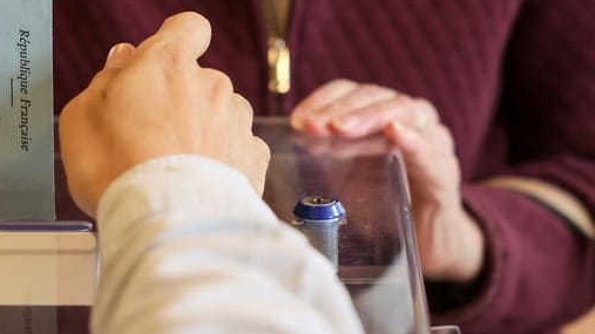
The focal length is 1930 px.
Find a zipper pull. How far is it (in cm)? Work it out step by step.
Pixel: (278, 66)
Edge pixels: (277, 38), (281, 93)
Size in the image = √((281 − 277)² + (93 − 38)²) = 55 px
Actual size ≈ 3.3 cm
Depth = focal length × actual size / size in the image = 1930 × 3.3 / 55 = 115.8 cm
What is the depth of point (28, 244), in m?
0.834
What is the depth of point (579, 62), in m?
1.190
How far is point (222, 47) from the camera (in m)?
1.149
